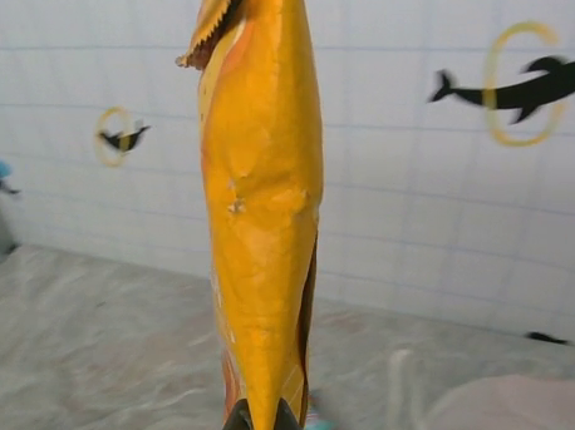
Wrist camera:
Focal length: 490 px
[request] What's the length of the vector from pixel x=462, y=174 to the yellow-orange pouch @ x=263, y=220 in centimeters? No need to be exact.
[reply] Roughly 57 cm in a straight line.
[request] Estimate the extra distance from the camera to pixel x=462, y=174 compared with the yellow-orange pouch @ x=263, y=220. [centimeters] No need to be exact.
[reply] It's 53 cm deeper.
[request] Which would the camera see as farther away: pixel x=104, y=226 or pixel x=428, y=385?
[reply] Pixel x=104, y=226, I'd say.
[request] Is pixel x=473, y=385 or pixel x=352, y=375 the nearer one?
[reply] Pixel x=473, y=385 is closest.
[request] How long would a straight line from pixel x=58, y=203 to pixel x=352, y=375 be in centimeters? No need to be exact.
[reply] Roughly 58 cm.
